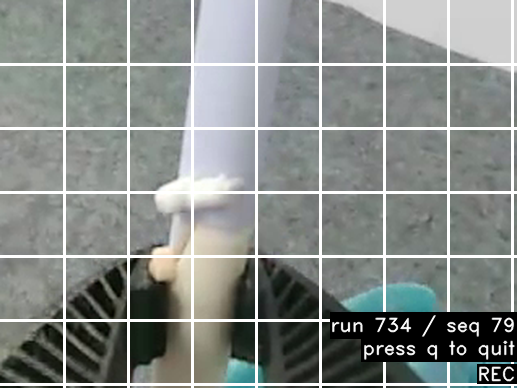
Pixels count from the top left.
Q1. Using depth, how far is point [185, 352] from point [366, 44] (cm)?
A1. 36.6 centimeters

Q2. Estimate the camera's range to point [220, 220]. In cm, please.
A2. Roughly 11.8 centimeters from the viewpoint.

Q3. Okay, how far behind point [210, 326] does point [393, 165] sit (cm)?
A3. It's 27.7 centimeters farther away.

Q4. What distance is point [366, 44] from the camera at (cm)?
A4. Approximately 46.3 centimeters.

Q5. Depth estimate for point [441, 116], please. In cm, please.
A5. Around 42.3 centimeters.

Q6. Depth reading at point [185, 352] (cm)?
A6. Point [185, 352] sits about 12.8 centimeters away.

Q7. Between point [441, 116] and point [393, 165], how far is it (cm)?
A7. Around 4.7 centimeters.

